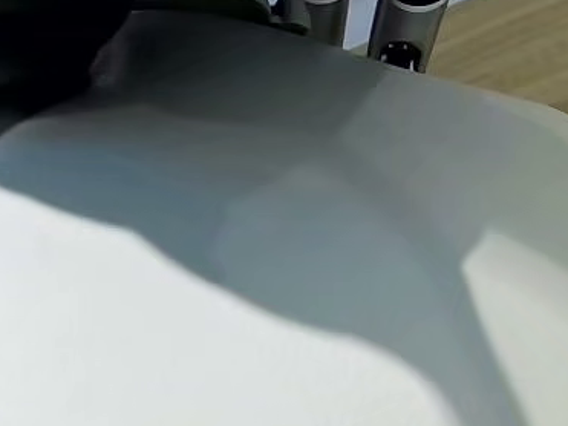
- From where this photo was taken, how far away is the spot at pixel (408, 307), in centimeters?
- Close to 8.5 centimeters.
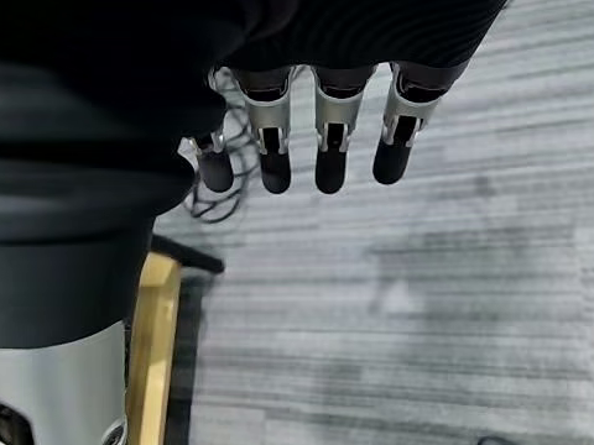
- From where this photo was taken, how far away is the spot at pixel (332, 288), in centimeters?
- Close to 66.7 centimeters.
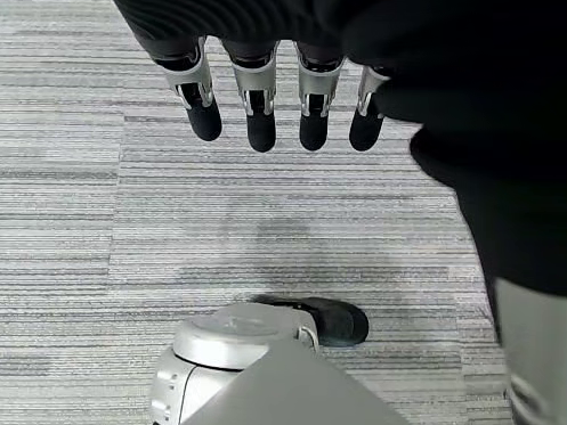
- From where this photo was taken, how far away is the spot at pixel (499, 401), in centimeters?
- Close to 50.5 centimeters.
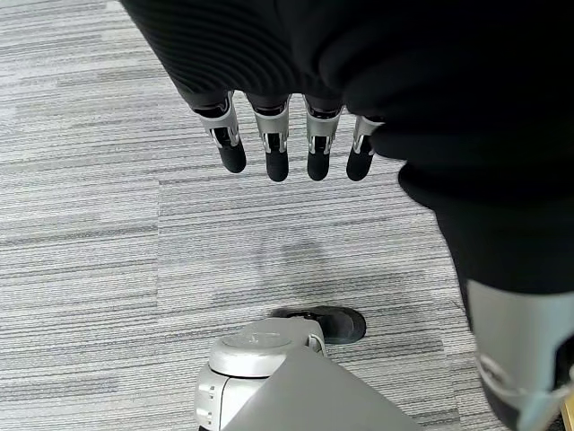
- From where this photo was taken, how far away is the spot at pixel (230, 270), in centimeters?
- Close to 53.4 centimeters.
